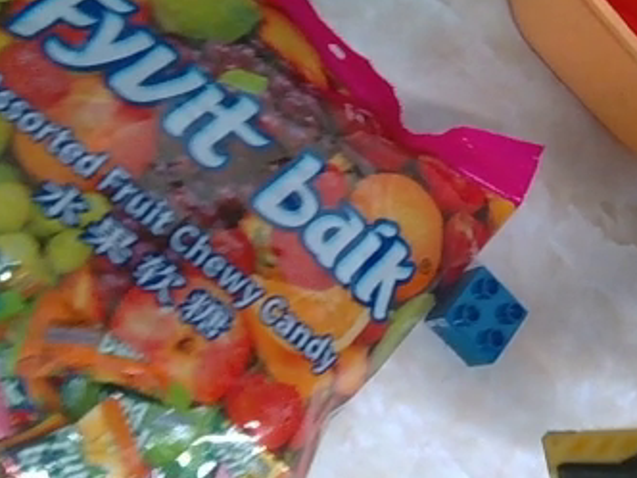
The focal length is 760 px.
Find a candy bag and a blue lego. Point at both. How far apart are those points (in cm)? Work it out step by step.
Candy bag: at (179, 233), depth ≈ 24.0 cm
Blue lego: at (480, 315), depth ≈ 32.6 cm
Difference in the image plane ≈ 10.8 cm
Depth difference = 32.6 − 24.0 = 8.6 cm
Distance = √(difference in the image plane² + depth difference²) = √(10.8² + 8.6²) = 13.8 cm
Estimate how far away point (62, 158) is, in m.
0.232
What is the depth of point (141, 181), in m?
0.239
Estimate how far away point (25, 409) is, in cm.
22.2
